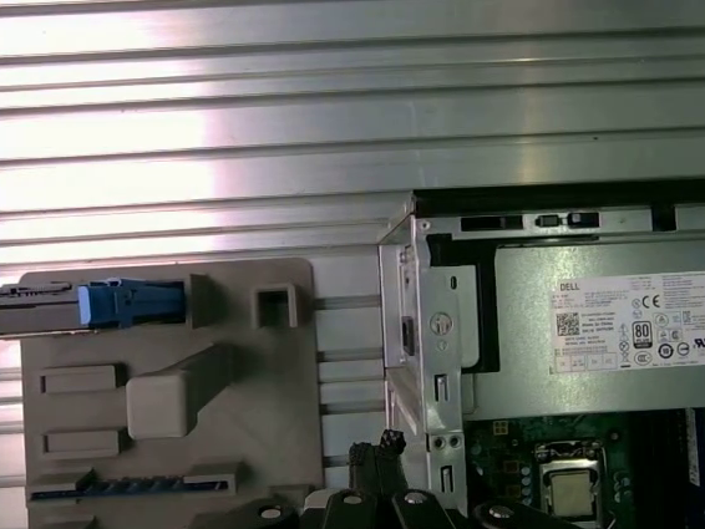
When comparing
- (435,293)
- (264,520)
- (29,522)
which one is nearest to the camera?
(264,520)

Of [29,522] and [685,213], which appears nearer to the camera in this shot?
[685,213]

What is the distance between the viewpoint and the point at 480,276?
20.9cm

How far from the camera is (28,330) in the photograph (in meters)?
0.214

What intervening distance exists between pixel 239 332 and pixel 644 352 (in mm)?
260

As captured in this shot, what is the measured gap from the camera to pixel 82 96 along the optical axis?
1.232 feet

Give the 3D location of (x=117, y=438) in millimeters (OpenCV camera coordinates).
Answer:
(-169, 125, 347)

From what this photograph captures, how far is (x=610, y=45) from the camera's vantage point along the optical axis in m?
0.393

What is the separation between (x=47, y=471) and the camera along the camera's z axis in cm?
35.3

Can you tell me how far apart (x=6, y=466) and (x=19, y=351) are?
0.282 ft

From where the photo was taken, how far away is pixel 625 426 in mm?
361

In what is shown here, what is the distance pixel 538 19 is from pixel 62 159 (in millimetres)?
388

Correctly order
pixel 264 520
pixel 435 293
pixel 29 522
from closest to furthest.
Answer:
pixel 264 520 < pixel 435 293 < pixel 29 522

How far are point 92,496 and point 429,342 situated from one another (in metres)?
0.281

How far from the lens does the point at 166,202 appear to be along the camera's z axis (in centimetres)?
37.5

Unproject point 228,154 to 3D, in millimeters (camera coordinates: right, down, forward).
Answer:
(-95, -84, 378)

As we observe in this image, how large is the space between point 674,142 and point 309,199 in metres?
0.292

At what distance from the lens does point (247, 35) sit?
0.381m

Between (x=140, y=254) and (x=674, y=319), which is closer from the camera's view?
(x=674, y=319)

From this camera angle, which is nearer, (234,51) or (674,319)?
(674,319)

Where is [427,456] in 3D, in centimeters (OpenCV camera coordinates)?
(3.1, 7.9, 20.2)

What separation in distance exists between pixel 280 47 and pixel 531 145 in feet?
0.686

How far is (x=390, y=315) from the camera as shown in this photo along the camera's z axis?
0.363m
